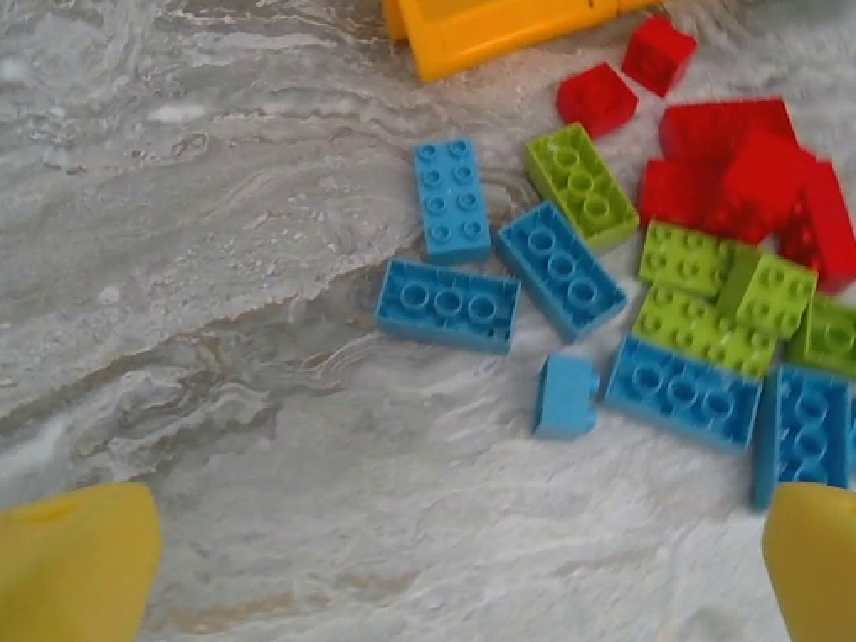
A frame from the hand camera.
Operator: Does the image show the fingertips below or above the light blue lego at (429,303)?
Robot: Below
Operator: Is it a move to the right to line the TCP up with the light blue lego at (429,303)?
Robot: No
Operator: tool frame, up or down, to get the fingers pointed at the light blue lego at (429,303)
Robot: Down
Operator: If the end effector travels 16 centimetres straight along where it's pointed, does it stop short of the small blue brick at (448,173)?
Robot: Yes
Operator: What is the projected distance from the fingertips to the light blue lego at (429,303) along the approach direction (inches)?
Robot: Approx. 8.3 inches
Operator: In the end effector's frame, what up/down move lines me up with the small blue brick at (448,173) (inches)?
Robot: Down: 1.2 inches
